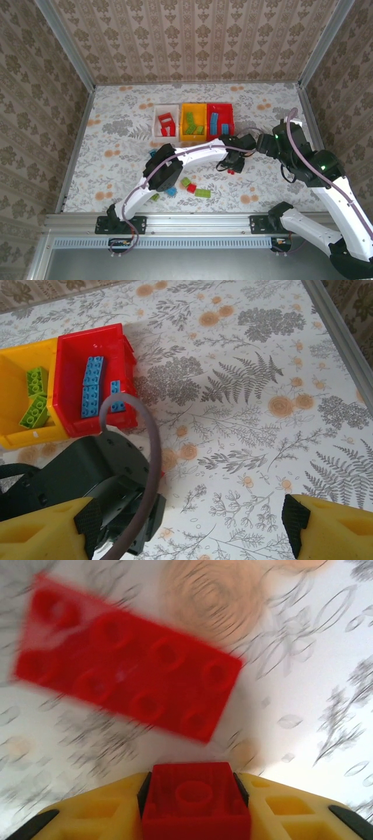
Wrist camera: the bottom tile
(1) Please give distance of the long red eight-stud brick at 125,671 from the small red brick at 195,802. A rough figure will do.
Solution: 50 millimetres.
(2) What distance separates the point at 282,790 from the point at 107,670? A rough figure will do.
Solution: 66 millimetres.
(3) What's the distance to the long red eight-stud brick at 125,671 from the camera position? A rough figure will do.
Solution: 67 millimetres.
